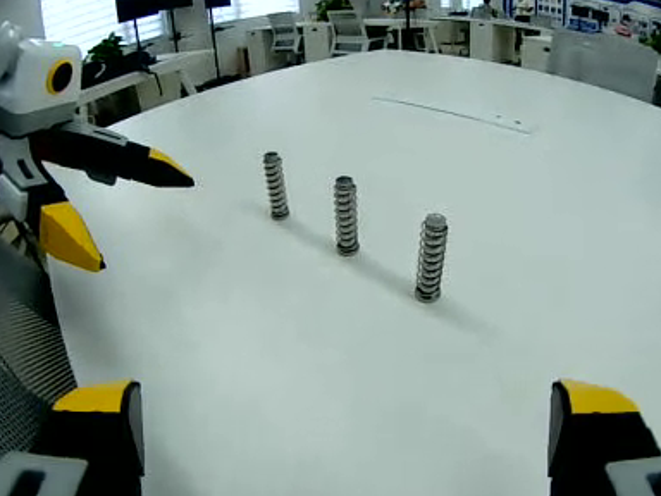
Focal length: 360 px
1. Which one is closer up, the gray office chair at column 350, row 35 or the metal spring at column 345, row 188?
metal spring
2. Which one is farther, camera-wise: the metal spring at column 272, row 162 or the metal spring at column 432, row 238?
metal spring at column 272, row 162
